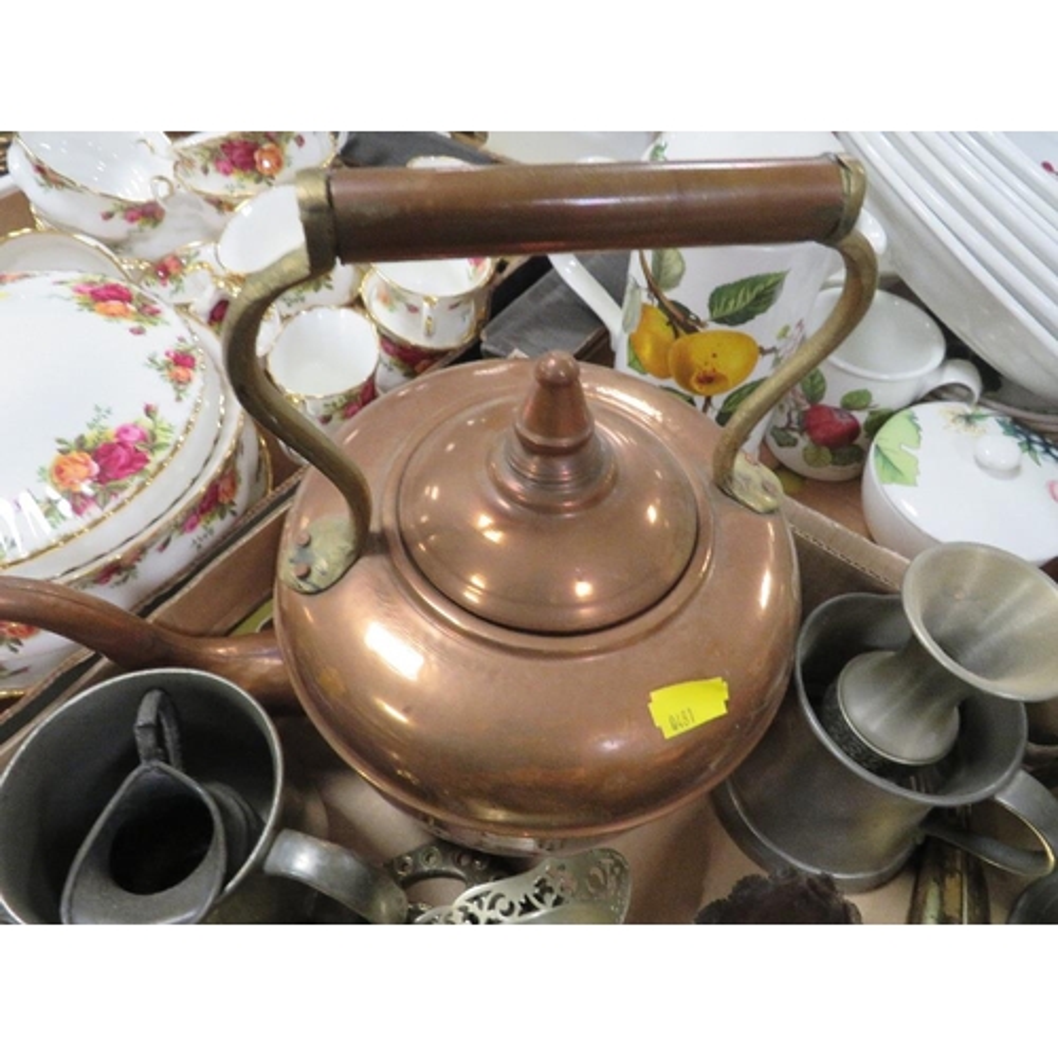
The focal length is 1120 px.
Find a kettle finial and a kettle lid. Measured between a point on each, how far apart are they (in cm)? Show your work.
Kettle finial: pixel (555, 407), depth ≈ 39.7 cm
Kettle lid: pixel (549, 508), depth ≈ 41.9 cm
Offset in the image plane ≈ 3.6 cm
Depth offset = 41.9 − 39.7 = 2.2 cm
Straight-line distance = √(offset in the image plane² + depth offset²) = √(3.6² + 2.2²) = 4.2 cm
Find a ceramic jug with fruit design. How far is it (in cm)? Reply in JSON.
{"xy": [714, 293], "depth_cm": 56.3}
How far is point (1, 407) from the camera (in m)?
0.54
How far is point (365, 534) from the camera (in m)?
0.43
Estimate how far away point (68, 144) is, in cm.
73.1
